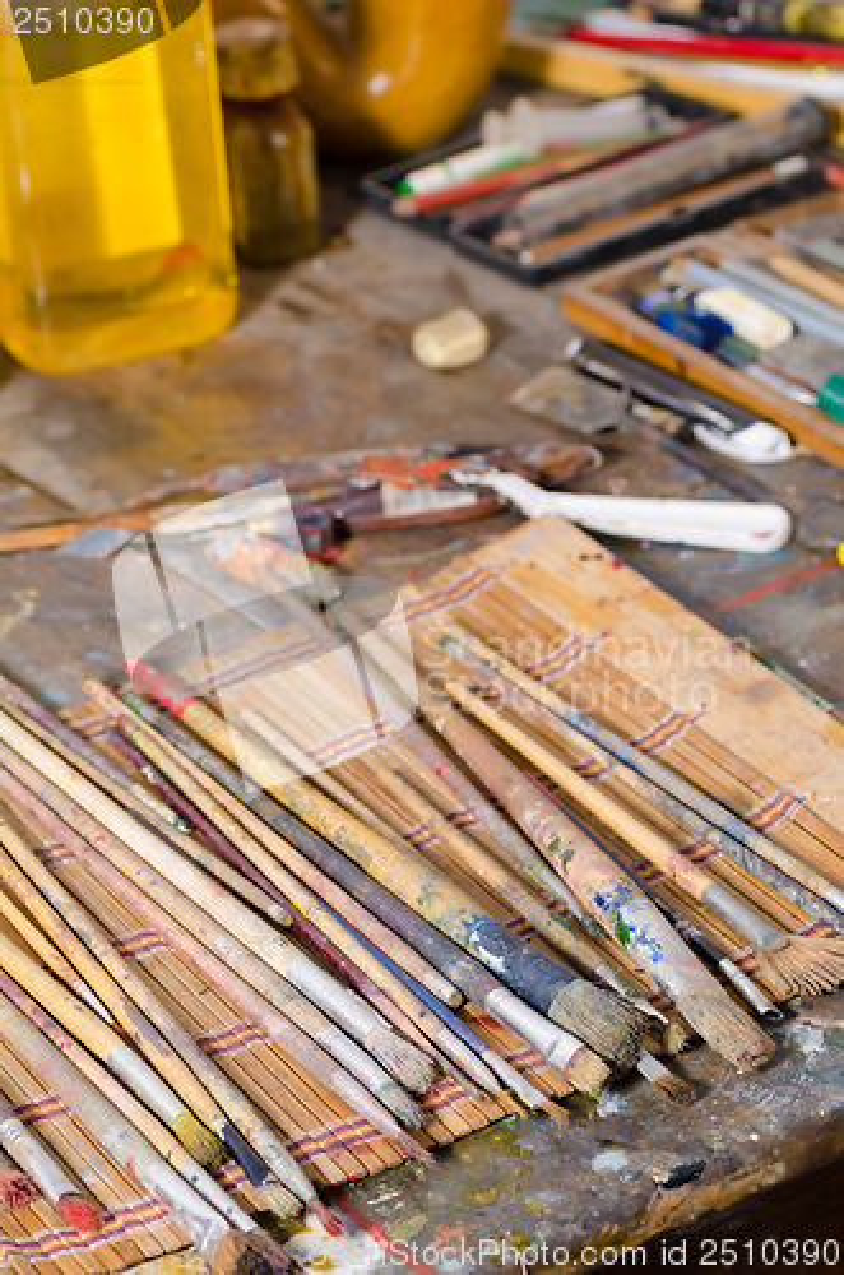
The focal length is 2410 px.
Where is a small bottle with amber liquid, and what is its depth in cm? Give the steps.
Pixel: (266, 144)
Opposite edges: (251, 19), (281, 263)
Span in the image = sqrt((281 - 251)^2 + (263 - 19)^2) = 246 px
Actual span: about 12.0 cm
Depth = focal length * actual span / span in the image = 2410 * 12.0 / 246 = 117.6 cm
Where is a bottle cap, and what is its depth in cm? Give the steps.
Pixel: (256, 59)
Opposite edges: (240, 19), (269, 98)
Span in the image = sqrt((269 - 240)^2 + (98 - 19)^2) = 84 px
Actual span: about 4.0 cm
Depth = focal length * actual span / span in the image = 2410 * 4.0 / 84 = 114.8 cm
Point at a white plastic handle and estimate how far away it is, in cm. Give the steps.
Pixel: (654, 516)
Opposite edges: (462, 480), (789, 536)
Span in the image = sqrt((789 - 462)^2 + (536 - 480)^2) = 332 px
Actual span: about 13.6 cm
Depth = focal length * actual span / span in the image = 2410 * 13.6 / 332 = 98.7 cm
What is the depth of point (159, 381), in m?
1.128
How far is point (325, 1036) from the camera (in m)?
0.780
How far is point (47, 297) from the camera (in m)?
1.100
